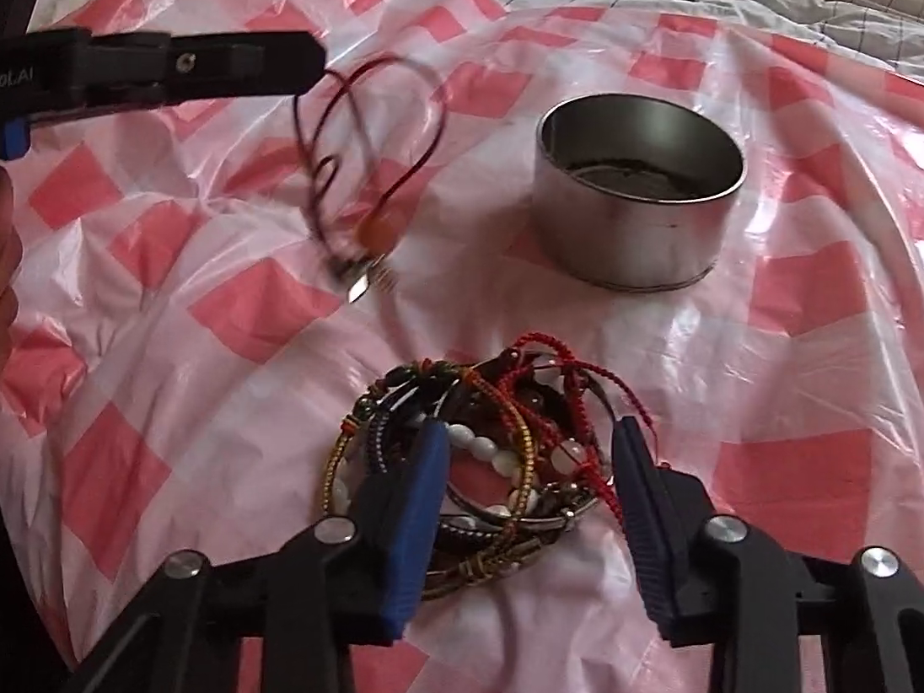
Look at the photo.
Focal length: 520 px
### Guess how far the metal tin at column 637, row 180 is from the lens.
0.276 meters or so.

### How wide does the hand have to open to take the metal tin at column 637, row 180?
Something like 0.087 meters.

